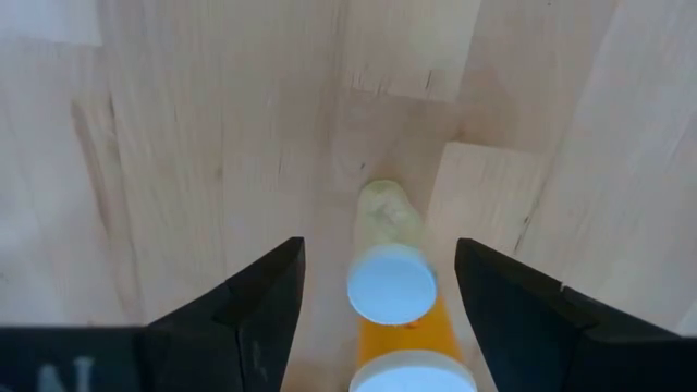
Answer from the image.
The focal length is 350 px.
farther-by the surface at x=47, y=157 vs the surface at x=224, y=60	0.021 meters
the surface at x=494, y=17 distance to camera	0.126 meters
the surface at x=176, y=156 camera distance	0.153 meters
depth at the surface at x=24, y=58	0.140 meters
distance from camera to the surface at x=487, y=131	0.142 meters
the surface at x=259, y=293 distance from lens	0.068 meters
